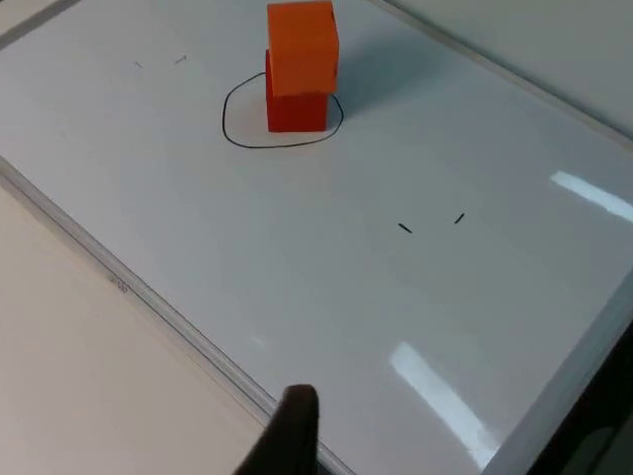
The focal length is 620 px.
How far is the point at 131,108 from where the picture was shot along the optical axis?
0.565 meters

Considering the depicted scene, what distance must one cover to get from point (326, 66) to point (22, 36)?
0.330 meters

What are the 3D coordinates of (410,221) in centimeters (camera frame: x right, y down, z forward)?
(7.6, -1.3, 50.3)

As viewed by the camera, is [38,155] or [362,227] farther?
[38,155]

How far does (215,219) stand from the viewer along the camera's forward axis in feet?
1.648

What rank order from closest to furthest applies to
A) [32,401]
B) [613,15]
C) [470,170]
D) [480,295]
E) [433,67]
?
[32,401], [480,295], [470,170], [433,67], [613,15]

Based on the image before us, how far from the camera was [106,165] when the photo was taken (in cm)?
53.1

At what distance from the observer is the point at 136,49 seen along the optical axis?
1.981 feet

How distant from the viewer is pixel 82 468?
15.86 inches

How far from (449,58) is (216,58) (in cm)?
22.2

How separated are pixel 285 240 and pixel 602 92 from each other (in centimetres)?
33.2

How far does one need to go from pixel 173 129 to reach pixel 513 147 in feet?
0.976

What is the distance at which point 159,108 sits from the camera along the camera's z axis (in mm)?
564

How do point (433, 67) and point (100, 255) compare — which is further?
point (433, 67)

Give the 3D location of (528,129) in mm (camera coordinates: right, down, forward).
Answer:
(187, -96, 557)

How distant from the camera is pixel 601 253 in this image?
490 millimetres

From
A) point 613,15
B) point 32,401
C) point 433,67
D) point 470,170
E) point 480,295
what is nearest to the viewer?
point 32,401

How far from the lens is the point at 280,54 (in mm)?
463

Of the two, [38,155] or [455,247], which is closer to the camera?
[455,247]

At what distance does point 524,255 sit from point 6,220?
0.413m

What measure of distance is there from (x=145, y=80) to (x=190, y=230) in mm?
173

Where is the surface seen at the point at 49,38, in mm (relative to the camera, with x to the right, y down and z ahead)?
(-258, -192, 612)

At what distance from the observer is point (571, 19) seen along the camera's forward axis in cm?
63.6
